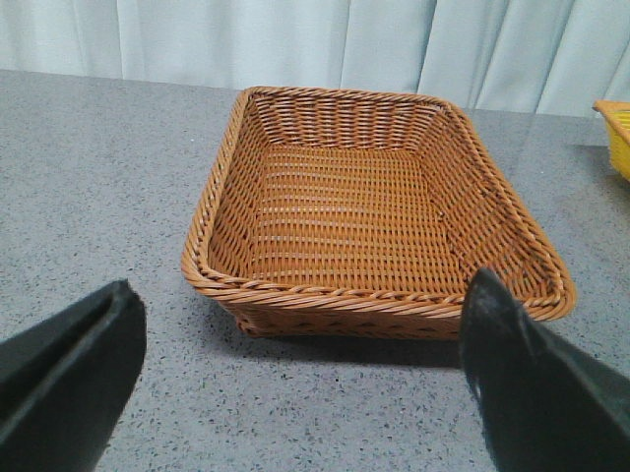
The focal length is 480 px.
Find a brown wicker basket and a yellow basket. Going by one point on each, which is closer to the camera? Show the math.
Brown wicker basket: at (352, 208), depth ~ 44.9 cm
Yellow basket: at (615, 112), depth ~ 56.8 cm
Depths: 44.9 < 56.8
Closer to the camera: brown wicker basket
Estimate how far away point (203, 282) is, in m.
0.27
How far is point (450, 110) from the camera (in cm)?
52.3
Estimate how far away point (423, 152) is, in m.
0.54
